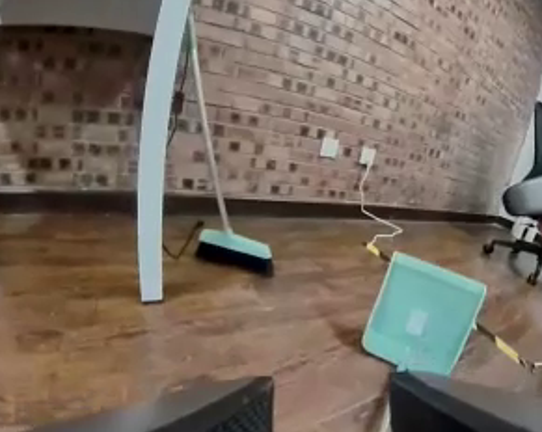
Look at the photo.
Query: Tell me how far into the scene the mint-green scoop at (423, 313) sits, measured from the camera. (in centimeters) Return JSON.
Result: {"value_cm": 57.3}
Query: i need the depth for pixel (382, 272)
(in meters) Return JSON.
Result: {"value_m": 0.975}
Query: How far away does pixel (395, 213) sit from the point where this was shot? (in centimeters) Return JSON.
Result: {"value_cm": 163.2}
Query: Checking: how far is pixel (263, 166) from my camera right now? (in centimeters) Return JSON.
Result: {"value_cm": 123.3}
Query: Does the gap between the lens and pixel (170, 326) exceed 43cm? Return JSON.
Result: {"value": true}
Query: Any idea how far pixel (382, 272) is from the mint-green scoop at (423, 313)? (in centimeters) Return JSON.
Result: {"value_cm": 40.6}
